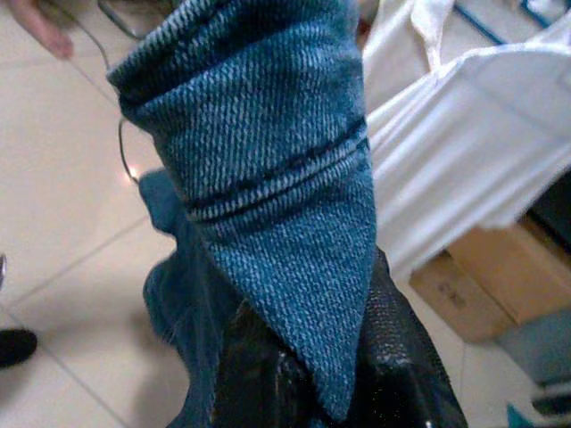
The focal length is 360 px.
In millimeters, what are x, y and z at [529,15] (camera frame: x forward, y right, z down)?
(496, 339, -272)

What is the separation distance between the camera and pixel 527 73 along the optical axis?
0.473m

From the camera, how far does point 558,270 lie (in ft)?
3.426

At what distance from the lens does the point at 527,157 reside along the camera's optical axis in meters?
0.535

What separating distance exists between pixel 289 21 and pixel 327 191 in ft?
0.093

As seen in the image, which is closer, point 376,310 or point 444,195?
point 376,310

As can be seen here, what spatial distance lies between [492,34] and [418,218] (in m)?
0.303

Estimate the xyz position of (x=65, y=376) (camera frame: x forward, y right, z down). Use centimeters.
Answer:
(66.8, -41.3, 31.2)

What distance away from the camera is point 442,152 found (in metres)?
0.559

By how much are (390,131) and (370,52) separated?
0.123 m

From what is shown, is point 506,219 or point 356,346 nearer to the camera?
point 356,346

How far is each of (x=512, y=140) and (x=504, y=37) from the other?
14.7 cm

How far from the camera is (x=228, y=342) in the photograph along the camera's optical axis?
0.061 meters

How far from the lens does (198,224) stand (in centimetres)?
6.1

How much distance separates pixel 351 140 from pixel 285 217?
0.060ft

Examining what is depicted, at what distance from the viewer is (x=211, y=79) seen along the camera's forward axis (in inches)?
2.18

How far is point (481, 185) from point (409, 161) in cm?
12.3

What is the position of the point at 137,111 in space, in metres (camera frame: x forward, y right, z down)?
(0.063, -0.026, -0.017)

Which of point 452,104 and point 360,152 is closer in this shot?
point 360,152

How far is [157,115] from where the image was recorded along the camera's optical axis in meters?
0.060

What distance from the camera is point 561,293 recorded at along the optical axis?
1021 mm
